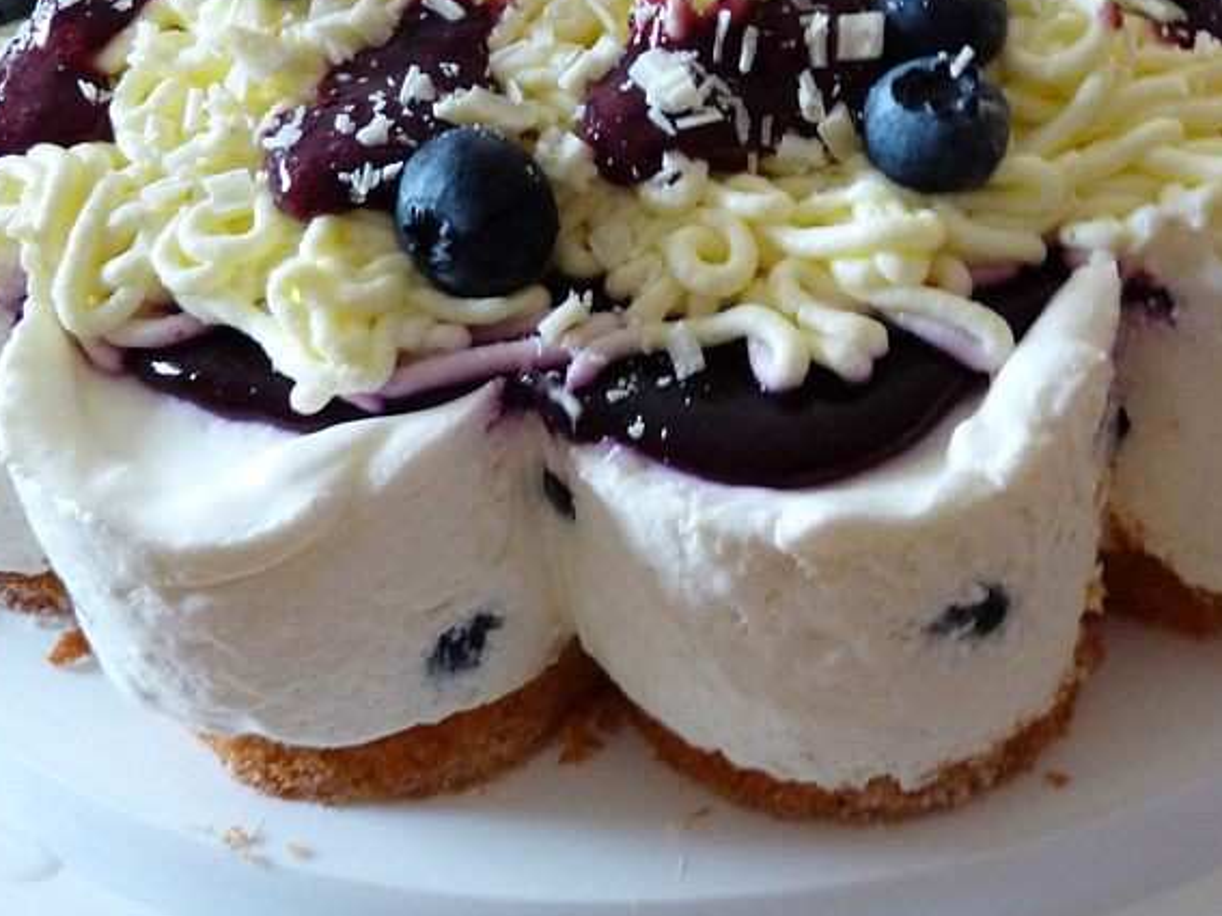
Query: What's the depth to the fresh blueberry seen at column 477, row 214?
Options: 5 inches | 10 inches | 1 inch | 2 inches
Result: 10 inches
Query: depth of pixel column 371, row 438
Options: 9 inches | 21 inches | 4 inches | 46 inches
Result: 9 inches
Query: How far back from the lens is pixel column 945, row 548?
Options: 15 inches | 9 inches
Result: 9 inches
Query: Work out how far pixel column 220, row 382 is from the camera's viewpoint.
Options: 10 inches | 6 inches | 4 inches | 15 inches
Result: 10 inches
Query: What is the true 3D distance from the fresh blueberry seen at column 477, row 214 to pixel column 371, row 438? Roughly is fine.
Result: 1 inch
Query: Range to pixel column 854, row 542?
Options: 9 inches | 18 inches | 5 inches
Result: 9 inches
